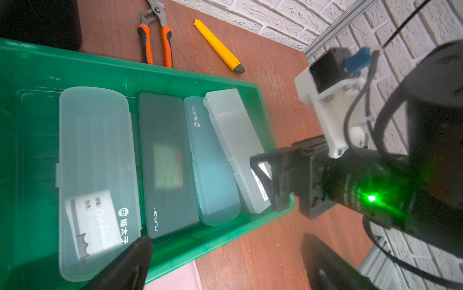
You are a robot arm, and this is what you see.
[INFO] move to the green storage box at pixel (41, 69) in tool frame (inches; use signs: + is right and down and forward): -8.3, -3.2, +5.4
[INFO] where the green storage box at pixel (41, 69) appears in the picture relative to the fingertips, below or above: above
